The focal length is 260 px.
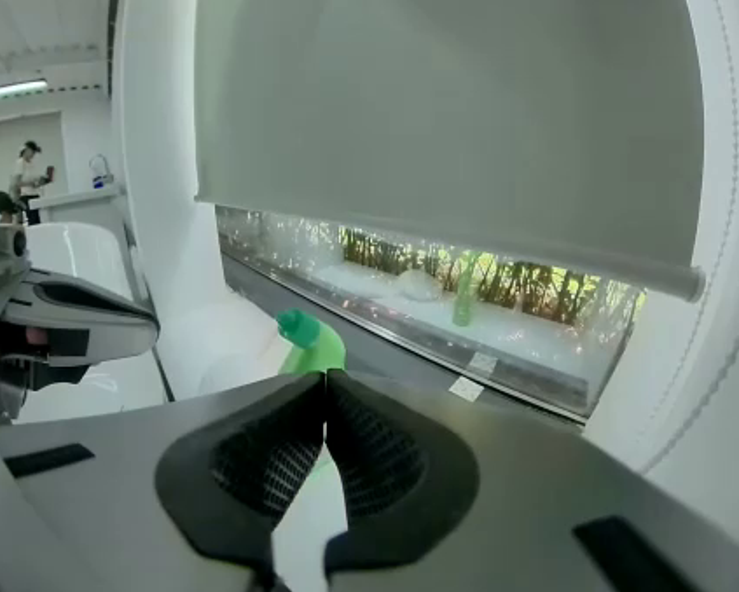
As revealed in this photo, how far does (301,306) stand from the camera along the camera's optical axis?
609 millimetres

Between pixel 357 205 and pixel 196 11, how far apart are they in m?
0.715

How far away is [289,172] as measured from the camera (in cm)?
29.3

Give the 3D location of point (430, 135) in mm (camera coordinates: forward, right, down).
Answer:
(173, 49, -116)

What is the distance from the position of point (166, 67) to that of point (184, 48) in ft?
0.228

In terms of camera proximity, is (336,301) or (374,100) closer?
(374,100)

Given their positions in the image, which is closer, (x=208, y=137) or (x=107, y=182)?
(x=208, y=137)

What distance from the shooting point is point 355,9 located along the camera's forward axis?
15.5 centimetres

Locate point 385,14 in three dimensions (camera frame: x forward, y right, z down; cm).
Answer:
(14.5, 2.5, -22.8)

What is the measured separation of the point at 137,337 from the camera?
142mm

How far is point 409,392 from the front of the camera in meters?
0.094

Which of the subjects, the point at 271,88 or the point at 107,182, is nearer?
the point at 271,88

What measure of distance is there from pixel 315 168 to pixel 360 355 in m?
0.325

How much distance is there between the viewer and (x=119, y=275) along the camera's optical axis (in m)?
0.555

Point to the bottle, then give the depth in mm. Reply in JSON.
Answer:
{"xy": [313, 346], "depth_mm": 249}

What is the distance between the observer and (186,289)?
628 millimetres

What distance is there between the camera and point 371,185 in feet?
0.730

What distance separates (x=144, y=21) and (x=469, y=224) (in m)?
0.815
